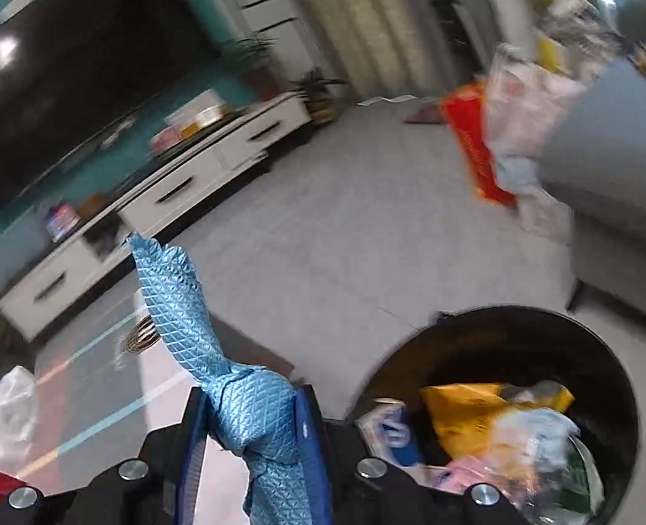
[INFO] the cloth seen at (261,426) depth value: 0.10m
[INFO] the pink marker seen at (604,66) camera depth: no pink marker in this image
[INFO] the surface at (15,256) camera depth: 1.49m
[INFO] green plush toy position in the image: no green plush toy in view
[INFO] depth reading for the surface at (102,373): 0.45m
